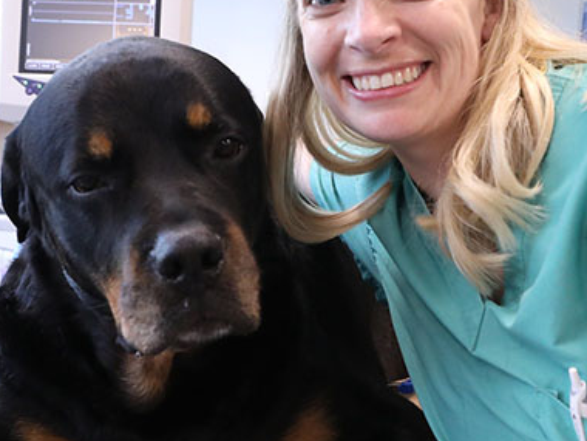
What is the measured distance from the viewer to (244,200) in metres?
1.08

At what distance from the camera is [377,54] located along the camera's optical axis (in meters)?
0.87

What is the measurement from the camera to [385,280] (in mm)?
1042

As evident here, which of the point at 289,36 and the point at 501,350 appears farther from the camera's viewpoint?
the point at 289,36

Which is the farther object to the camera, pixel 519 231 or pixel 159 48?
pixel 159 48

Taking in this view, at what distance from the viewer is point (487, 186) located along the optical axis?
32.0 inches

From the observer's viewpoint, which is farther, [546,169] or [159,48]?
[159,48]

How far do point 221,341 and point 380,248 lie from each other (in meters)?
0.20

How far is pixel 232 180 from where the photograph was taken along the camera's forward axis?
3.52 ft

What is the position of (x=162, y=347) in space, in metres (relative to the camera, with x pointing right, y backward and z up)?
(-0.13, -0.94, -0.12)

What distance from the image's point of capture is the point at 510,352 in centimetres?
87

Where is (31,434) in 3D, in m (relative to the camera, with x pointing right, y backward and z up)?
(-0.28, -1.04, -0.23)

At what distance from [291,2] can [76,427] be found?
51cm

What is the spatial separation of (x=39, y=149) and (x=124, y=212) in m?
0.16

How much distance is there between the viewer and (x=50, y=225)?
1.09 metres

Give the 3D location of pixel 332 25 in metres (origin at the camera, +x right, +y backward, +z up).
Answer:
(0.04, -0.90, 0.18)

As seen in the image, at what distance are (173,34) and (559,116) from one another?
1.30 meters

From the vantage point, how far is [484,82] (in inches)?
35.5

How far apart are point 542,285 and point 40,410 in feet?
1.81

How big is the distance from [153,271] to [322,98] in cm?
24

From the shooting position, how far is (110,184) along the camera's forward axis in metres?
1.02
